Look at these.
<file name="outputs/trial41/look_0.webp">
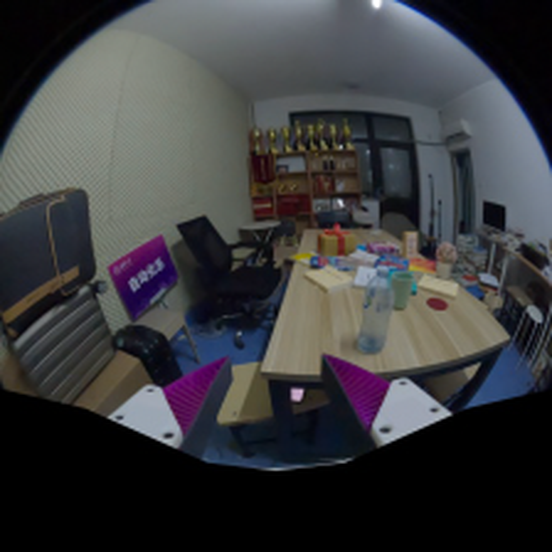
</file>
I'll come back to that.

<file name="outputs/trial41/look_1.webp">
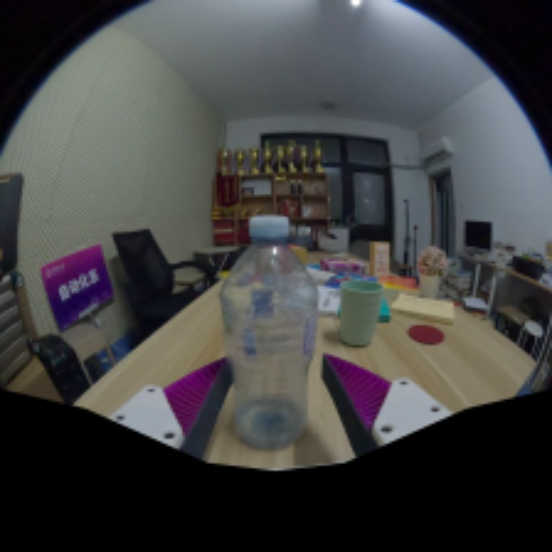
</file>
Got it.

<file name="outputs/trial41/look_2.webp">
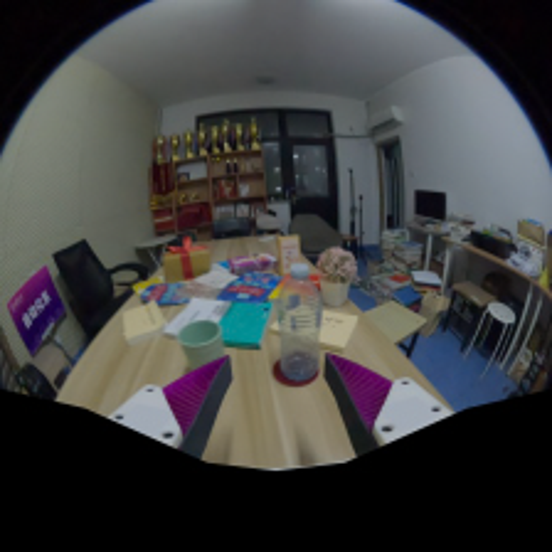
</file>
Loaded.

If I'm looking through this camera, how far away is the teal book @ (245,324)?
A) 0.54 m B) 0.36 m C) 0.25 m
A
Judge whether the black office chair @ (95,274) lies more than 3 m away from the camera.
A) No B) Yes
A
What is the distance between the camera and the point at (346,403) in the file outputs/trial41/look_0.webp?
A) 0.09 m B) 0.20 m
A
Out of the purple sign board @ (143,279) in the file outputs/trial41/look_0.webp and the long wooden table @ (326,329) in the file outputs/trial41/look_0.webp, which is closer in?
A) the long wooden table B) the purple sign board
A
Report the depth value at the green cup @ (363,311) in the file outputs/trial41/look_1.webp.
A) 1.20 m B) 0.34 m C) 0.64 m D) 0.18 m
B
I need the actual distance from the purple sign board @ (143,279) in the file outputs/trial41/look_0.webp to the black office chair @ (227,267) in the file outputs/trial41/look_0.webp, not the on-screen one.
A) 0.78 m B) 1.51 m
A
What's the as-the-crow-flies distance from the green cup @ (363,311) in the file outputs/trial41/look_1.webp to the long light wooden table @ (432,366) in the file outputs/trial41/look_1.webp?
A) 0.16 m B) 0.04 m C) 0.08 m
A
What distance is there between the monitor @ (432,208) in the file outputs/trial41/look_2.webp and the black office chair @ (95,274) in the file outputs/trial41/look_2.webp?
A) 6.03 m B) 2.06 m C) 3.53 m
C
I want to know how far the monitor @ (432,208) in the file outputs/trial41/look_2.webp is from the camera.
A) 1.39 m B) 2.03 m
B
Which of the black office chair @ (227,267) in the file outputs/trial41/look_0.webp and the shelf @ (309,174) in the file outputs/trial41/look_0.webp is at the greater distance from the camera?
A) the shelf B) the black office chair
A
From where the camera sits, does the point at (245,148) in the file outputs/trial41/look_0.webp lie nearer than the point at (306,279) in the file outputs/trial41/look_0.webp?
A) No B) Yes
A
